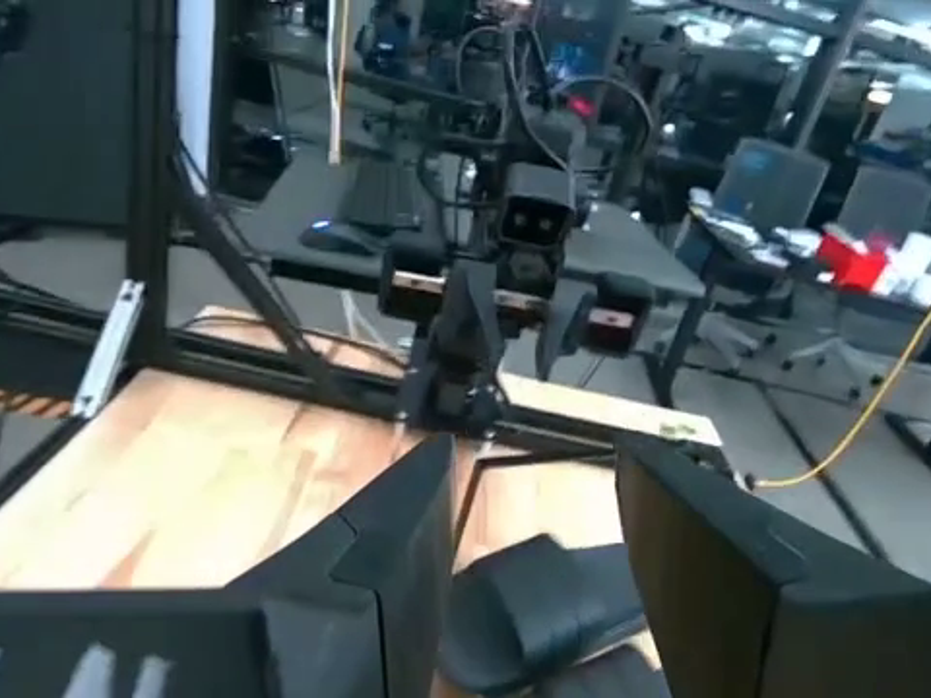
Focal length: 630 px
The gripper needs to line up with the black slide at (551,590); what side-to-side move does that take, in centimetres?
4 centimetres right

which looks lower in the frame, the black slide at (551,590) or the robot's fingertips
the black slide at (551,590)

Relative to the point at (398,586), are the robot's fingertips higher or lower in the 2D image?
higher

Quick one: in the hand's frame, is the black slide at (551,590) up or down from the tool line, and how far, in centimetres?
26 centimetres down

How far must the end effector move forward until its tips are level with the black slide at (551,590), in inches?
10 inches

